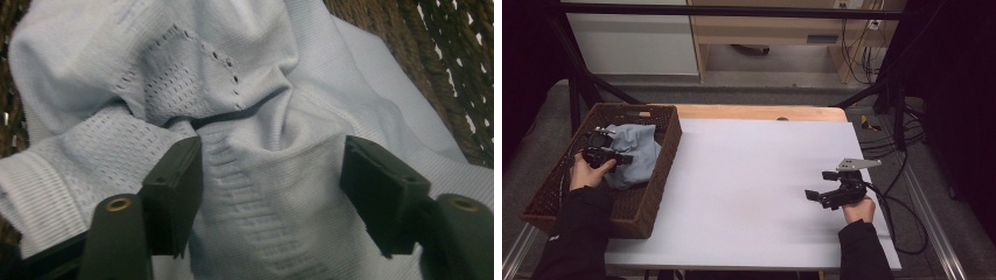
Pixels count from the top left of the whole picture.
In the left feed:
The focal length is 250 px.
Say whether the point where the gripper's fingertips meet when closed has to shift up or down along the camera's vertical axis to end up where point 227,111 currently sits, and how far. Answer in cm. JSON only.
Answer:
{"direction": "up", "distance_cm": 2.0}

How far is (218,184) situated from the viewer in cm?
9.6

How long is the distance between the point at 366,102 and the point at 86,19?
0.463 ft

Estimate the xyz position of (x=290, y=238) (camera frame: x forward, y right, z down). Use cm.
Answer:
(9.6, 1.7, 3.7)

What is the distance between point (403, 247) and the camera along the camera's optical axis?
0.070m

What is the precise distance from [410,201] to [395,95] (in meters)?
0.111

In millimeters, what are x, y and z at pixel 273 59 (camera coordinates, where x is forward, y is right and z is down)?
(115, 12, -37)

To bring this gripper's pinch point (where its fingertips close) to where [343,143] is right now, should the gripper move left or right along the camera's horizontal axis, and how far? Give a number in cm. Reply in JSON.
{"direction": "right", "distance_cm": 2.6}

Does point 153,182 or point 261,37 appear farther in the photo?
point 261,37

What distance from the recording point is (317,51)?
150 millimetres

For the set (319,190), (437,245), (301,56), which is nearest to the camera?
(437,245)

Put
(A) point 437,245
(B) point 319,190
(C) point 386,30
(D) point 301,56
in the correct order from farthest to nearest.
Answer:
(C) point 386,30 > (D) point 301,56 > (B) point 319,190 > (A) point 437,245

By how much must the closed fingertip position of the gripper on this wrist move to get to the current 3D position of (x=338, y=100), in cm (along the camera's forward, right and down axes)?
(1.6, 3.7, -2.8)

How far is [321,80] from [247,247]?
0.324 feet

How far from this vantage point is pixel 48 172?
9.7cm

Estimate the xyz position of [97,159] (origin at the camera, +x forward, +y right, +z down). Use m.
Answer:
(0.104, -0.062, 0.008)

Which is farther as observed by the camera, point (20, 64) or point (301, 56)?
point (301, 56)

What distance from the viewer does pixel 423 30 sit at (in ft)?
0.563

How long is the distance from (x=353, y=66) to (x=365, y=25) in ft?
0.145

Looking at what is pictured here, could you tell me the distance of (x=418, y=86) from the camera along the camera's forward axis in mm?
162

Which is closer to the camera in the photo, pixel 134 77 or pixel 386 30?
pixel 134 77

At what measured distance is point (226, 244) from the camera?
10.1 centimetres

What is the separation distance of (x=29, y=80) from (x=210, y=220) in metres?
0.098

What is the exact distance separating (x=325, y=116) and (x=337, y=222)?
0.045 meters

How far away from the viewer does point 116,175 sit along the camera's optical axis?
0.100 metres

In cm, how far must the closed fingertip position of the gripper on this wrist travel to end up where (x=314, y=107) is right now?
3.2

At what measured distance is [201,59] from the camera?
111 millimetres
